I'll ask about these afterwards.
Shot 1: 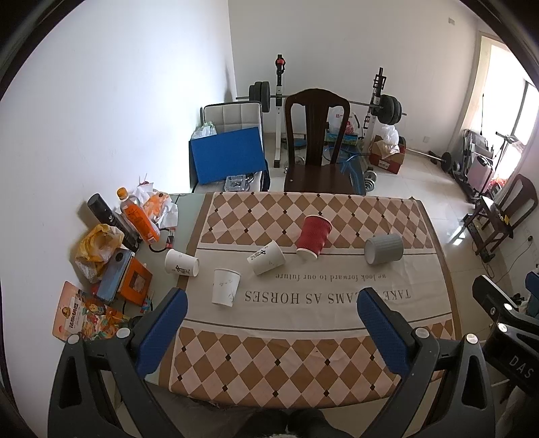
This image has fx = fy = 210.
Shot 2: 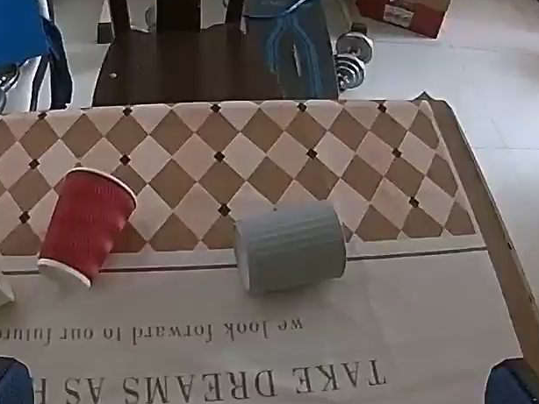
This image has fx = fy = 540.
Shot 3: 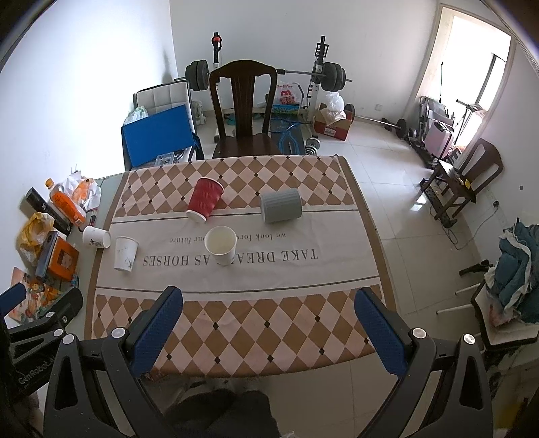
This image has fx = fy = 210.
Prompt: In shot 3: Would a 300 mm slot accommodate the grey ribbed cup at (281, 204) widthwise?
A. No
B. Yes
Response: B

